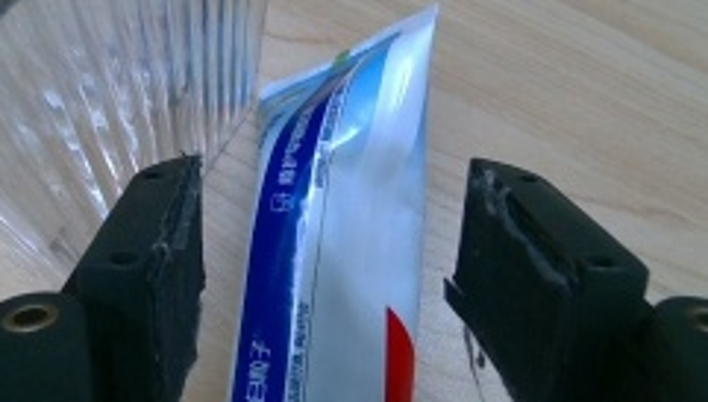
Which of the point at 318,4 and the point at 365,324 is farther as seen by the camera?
the point at 318,4

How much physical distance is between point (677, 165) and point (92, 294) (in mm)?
180

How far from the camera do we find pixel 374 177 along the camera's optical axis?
14.0cm

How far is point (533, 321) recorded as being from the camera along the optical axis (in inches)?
3.24

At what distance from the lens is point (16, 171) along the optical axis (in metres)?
0.081

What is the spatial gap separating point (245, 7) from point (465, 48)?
0.296 feet

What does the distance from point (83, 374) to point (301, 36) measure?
156 millimetres

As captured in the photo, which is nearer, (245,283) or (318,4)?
(245,283)

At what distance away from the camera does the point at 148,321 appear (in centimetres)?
6.8

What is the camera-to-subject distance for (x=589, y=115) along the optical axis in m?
0.201

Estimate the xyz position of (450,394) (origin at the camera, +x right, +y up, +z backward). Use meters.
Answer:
(0.023, -0.047, -0.161)

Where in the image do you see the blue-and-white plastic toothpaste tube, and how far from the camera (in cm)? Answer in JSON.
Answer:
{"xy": [327, 277], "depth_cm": 12.7}

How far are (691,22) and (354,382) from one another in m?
0.175

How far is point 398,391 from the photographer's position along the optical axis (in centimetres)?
13.1

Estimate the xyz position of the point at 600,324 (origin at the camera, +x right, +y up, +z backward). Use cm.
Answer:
(2.8, -1.4, -7.6)

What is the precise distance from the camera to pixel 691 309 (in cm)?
7.4

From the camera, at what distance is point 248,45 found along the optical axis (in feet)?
0.497

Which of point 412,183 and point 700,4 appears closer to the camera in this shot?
point 412,183
